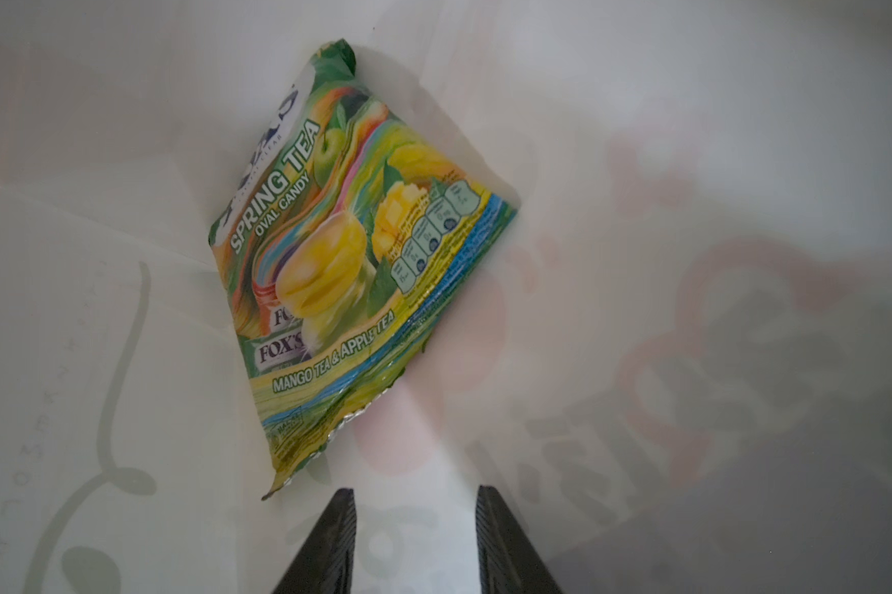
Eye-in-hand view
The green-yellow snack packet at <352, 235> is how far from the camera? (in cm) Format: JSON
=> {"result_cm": 15.3}
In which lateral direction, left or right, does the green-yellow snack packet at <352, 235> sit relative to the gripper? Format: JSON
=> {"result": "left"}
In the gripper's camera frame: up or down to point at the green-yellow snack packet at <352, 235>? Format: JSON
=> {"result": "up"}
